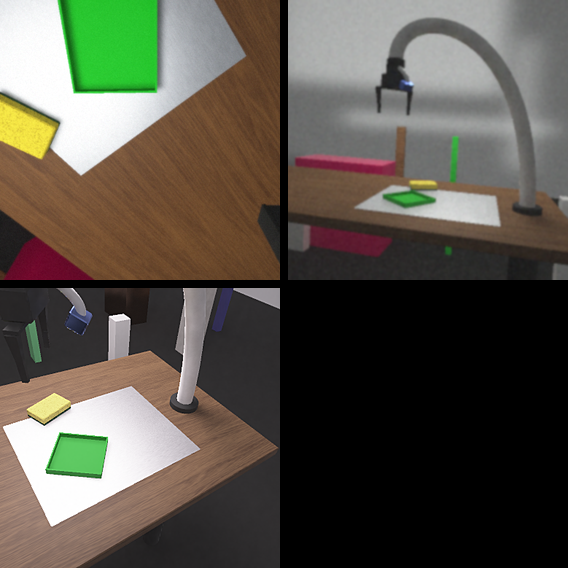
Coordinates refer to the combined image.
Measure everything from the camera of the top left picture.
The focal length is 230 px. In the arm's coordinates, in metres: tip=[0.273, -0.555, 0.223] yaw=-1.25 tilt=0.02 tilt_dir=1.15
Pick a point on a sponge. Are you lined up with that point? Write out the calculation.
Sponge: pixel (18, 124)
Going straight down, the gripper lands at: (147, 76)
Gap right in the picture ≈ -0.201 m
Gap up in the picture ≈ -0.065 m
Picture right, in the arm's axes = (cos(yaw), sin(yaw)) = (cos(-1.25), sin(-1.25)) = (0.315, -0.949)
Picture up, in the arm's axes = (-sin(yaw), cos(yaw)) = (0.949, 0.315)
Move = gap right * picture right + gap up * picture up = -0.201 * (0.315, -0.949) + (-0.065) * (0.949, 0.315) = (-0.125, 0.170) m
New position = tip + move = (0.273, -0.555) + (-0.125, 0.170) = (0.148, -0.385) m
Length of the move = sqrt((-0.125)^2 + 0.170^2) = 0.211 m
Lined up (within 0.02 m)? 0.211 >= 0.02, so no
